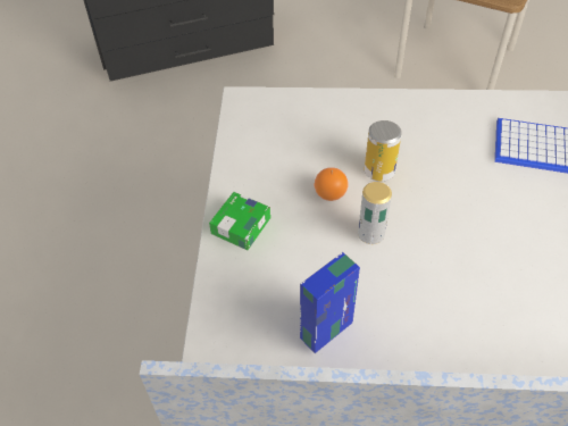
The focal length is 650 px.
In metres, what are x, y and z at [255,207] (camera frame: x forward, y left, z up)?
(1.295, 0.058, 0.011)

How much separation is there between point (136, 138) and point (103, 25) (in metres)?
0.460

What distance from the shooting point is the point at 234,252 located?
1.274 meters

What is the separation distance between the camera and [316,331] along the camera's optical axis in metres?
1.076

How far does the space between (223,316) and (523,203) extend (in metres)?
0.649

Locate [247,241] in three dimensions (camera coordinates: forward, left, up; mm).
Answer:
(1252, 71, -55)

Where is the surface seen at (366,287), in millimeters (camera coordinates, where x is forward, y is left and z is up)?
(1221, -153, -139)

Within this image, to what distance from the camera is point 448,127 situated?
1477mm

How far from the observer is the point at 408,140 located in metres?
1.455

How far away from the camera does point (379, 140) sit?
1288mm

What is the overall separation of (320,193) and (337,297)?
0.322 metres

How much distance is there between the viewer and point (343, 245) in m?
1.280

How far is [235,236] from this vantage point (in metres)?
1.260

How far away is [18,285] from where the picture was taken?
7.047ft

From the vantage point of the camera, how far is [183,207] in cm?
234.3

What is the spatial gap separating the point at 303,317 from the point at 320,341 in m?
0.066
